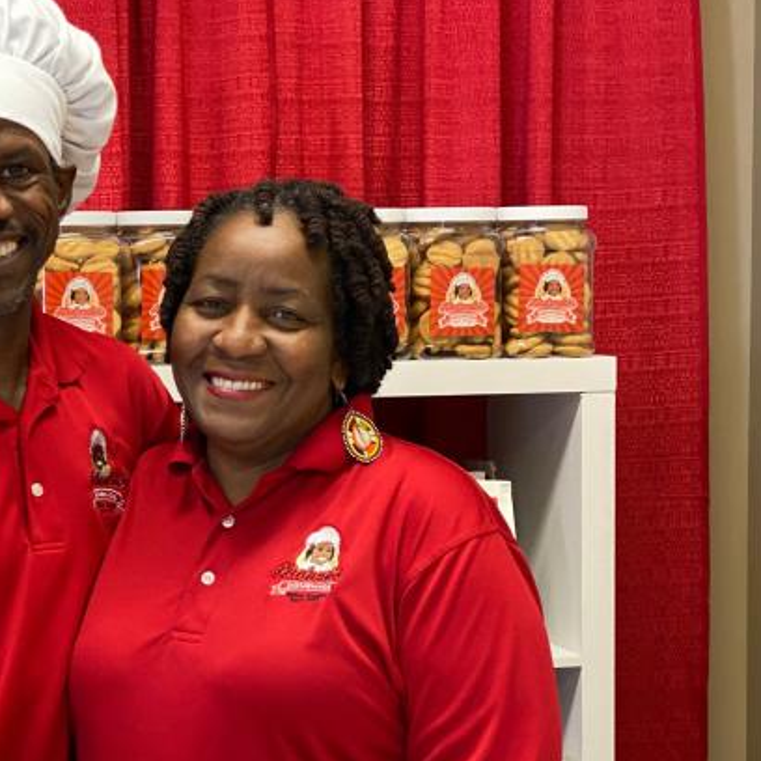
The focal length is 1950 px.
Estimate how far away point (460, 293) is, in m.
2.619
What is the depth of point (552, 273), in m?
2.645
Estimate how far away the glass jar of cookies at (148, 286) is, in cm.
256.2
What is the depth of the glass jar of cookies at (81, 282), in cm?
253.1
